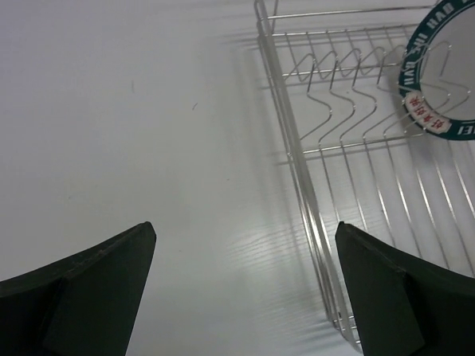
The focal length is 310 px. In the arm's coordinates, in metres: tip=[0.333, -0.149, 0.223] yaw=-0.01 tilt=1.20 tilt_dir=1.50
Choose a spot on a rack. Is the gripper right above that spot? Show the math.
Rack: pixel (431, 195)
Going straight down, the gripper lands at: (223, 268)
Gap right in the image ≈ 0.273 m
Gap up in the image ≈ 0.095 m
Image right, in the arm's axes = (cos(yaw), sin(yaw)) = (cos(-0.01), sin(-0.01)) = (1.000, -0.010)
Image up, in the arm's axes = (-sin(yaw), cos(yaw)) = (0.010, 1.000)
Move = gap right × image right + gap up × image up = 0.273 × (1.000, -0.010) + 0.095 × (0.010, 1.000) = (0.274, 0.092) m
Target = tip + move = (0.333, -0.149) + (0.274, 0.092) = (0.607, -0.057) m
Length of the move = √(0.274² + 0.092²) = 0.289 m
Lined up (within 0.02 m)? 0.289 ≥ 0.02, so no
